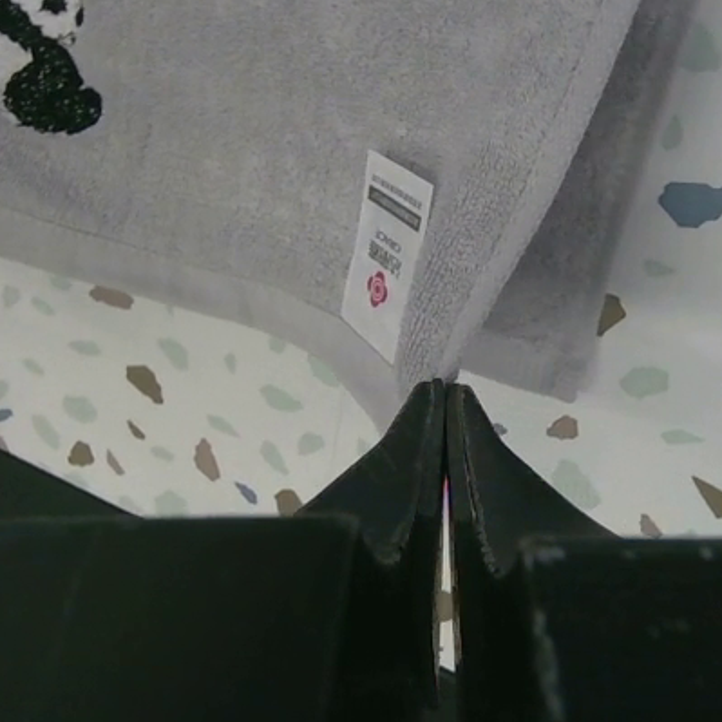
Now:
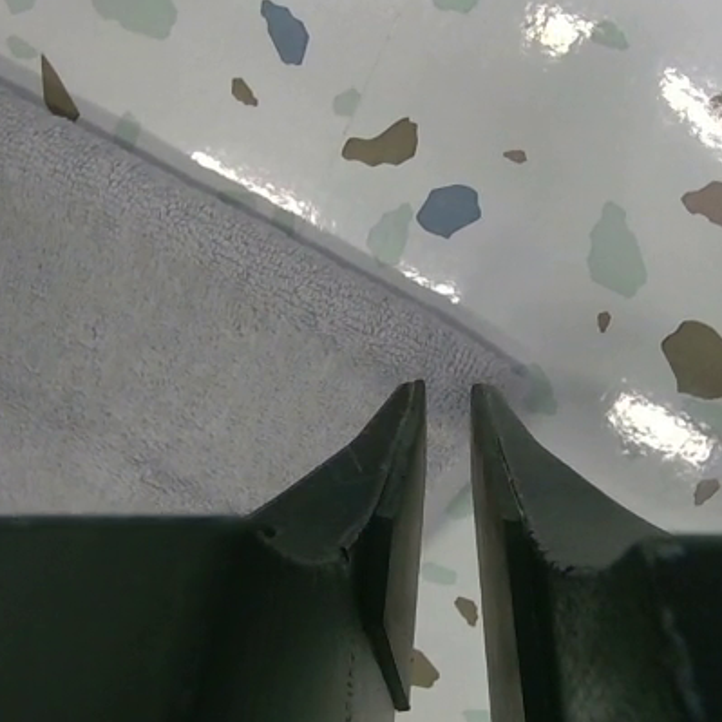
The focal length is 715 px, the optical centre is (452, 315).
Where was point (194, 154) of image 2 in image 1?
out of view
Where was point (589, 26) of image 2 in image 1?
out of view
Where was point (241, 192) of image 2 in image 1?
out of view
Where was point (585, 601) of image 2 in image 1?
on the gripper
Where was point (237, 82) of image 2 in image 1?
out of view
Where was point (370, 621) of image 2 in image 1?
on the gripper
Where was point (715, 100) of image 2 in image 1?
out of view
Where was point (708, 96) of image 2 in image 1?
out of view
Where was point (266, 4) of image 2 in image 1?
out of view
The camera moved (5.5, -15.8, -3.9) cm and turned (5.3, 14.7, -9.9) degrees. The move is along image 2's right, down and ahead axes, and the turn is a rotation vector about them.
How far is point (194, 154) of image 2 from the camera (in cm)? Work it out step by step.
Match in image 1: out of view, so can't triangulate
Depth by eye ~ 18.0 cm
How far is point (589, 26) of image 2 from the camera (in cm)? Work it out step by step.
Match in image 1: out of view, so can't triangulate
Depth by eye ~ 15.5 cm
